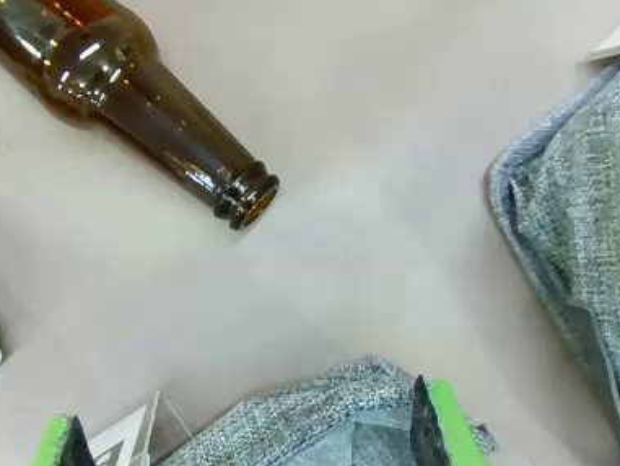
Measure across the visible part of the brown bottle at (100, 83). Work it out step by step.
True size ≈ 4.6 cm
Endpoints: (77, 116), (144, 24)
Size in pixels = √((144 − 77)² + (116 − 24)²) = 114 px
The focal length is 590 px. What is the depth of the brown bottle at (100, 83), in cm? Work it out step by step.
Depth = focal length × true size ÷ size in pixels = 590 × 4.6 ÷ 114 = 23.8 cm
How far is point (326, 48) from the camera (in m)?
0.250
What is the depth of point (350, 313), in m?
0.237
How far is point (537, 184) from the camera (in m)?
0.200
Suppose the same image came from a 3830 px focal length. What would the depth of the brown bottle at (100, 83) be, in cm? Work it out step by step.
Depth = focal length × true size ÷ size in pixels = 3830 × 4.6 ÷ 114 = 154.5 cm
